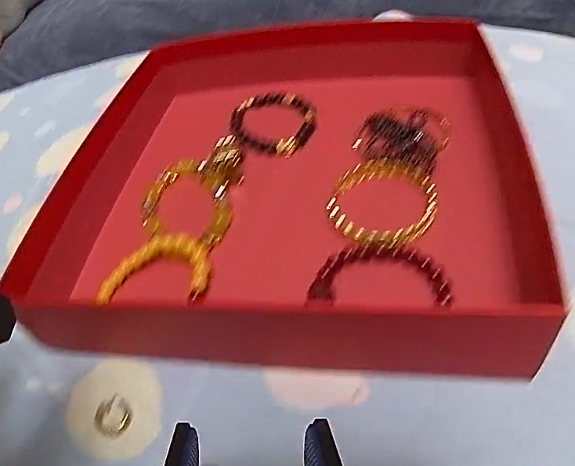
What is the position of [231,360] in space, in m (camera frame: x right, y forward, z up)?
(-0.023, 0.199, -0.053)

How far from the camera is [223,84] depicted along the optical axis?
36.8cm

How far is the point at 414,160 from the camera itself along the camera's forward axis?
10.52 inches

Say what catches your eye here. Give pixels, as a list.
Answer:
- gold ring [113, 415]

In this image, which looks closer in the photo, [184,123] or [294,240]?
[294,240]

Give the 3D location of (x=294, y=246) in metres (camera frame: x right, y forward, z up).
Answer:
(0.003, 0.246, -0.007)

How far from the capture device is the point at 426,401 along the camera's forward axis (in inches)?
6.99

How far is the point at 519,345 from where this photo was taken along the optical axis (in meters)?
0.15

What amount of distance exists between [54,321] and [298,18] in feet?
2.45

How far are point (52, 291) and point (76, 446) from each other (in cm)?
8.9

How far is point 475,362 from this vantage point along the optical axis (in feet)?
0.55

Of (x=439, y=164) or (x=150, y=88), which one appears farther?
(x=150, y=88)

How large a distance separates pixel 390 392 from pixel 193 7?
828 mm

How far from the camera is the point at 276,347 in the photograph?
18.4 cm

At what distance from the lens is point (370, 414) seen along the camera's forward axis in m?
0.18

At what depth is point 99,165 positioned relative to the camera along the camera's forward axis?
0.29m

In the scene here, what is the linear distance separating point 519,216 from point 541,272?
46 millimetres

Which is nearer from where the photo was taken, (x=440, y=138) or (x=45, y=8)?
(x=440, y=138)
